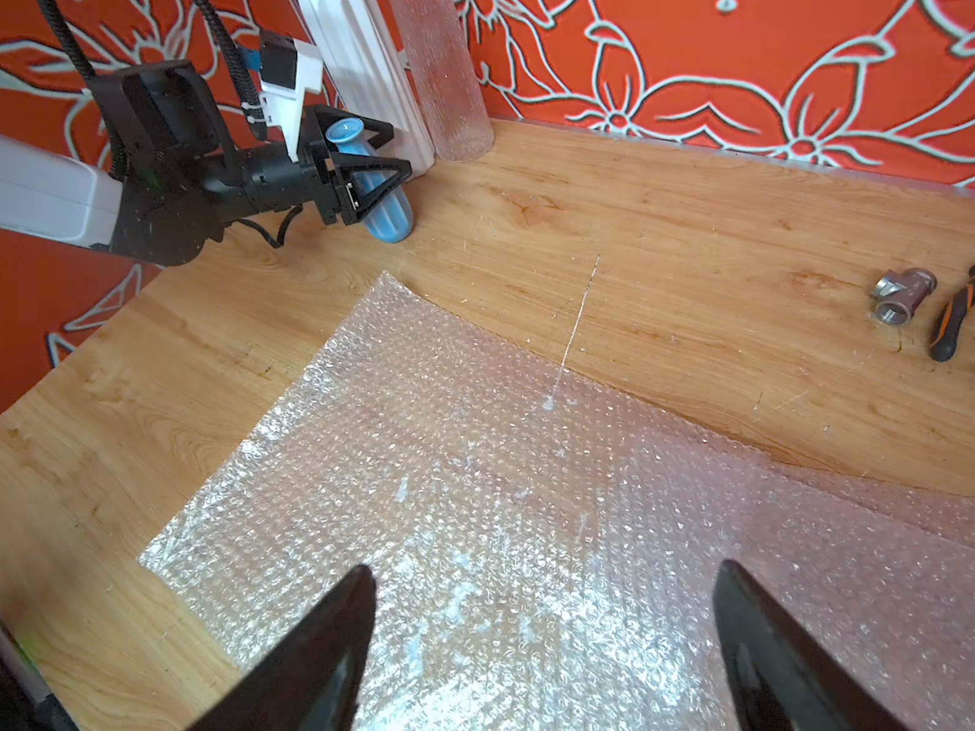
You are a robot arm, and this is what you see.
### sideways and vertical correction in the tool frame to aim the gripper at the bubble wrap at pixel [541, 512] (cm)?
Left: 0.6 cm and down: 16.7 cm.

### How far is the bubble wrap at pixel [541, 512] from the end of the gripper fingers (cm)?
About 24.3 cm.

